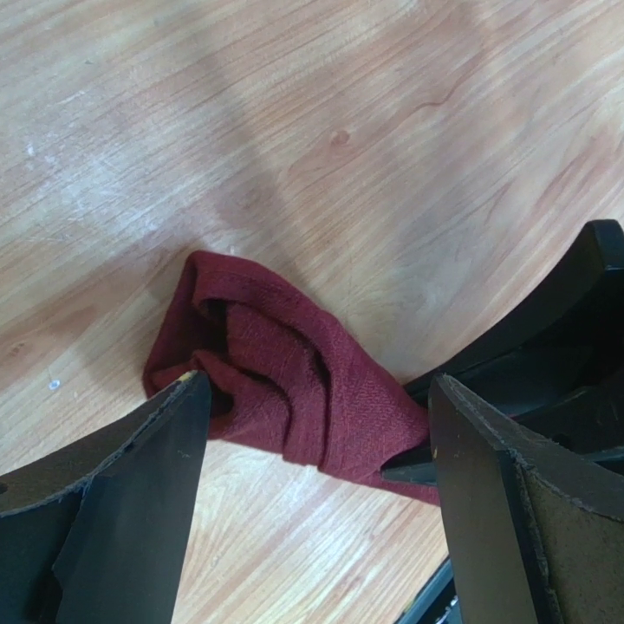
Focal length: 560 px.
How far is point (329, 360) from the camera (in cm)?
18.9
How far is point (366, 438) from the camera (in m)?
0.202
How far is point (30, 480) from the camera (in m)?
0.079
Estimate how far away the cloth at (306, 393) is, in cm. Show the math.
Actual span ≈ 5.0 cm
Edge pixels: (282, 455), (336, 319)
Span in pixels = √((336 − 282)² + (455 − 319)²) = 146 px
Depth = focal length × actual span ÷ span in pixels = 560 × 5.0 ÷ 146 = 19.2 cm
